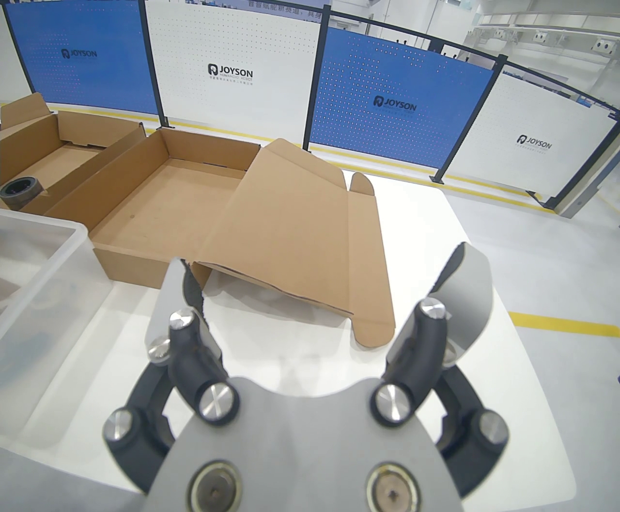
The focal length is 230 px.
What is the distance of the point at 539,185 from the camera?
2.349 meters

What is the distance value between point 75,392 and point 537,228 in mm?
3029

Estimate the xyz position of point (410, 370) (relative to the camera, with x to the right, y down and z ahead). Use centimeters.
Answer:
(3.0, 3.6, 6.8)

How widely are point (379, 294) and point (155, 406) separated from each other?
1.020 feet

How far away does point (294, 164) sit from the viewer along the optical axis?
0.478m

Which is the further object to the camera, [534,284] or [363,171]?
[363,171]

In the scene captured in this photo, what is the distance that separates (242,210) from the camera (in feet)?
1.090

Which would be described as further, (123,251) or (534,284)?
(534,284)

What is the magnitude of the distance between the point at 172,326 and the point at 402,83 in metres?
2.483

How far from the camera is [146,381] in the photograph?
0.075m

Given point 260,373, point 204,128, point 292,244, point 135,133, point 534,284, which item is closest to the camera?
point 260,373

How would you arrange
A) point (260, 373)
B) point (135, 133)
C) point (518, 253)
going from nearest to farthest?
point (260, 373) → point (135, 133) → point (518, 253)

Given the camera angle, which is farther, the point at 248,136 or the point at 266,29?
the point at 248,136

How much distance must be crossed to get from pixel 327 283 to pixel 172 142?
0.446 metres

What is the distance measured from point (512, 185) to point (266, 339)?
3183mm

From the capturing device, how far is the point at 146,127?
221.9 centimetres

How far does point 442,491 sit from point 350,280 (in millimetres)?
306

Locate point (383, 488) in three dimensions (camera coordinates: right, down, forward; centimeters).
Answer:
(1.5, 5.0, 4.5)

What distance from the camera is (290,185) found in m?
0.421

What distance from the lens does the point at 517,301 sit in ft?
4.625

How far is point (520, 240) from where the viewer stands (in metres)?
1.873

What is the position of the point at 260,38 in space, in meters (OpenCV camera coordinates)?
(-0.399, -1.704, 1.801)

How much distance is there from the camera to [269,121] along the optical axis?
2.278 m
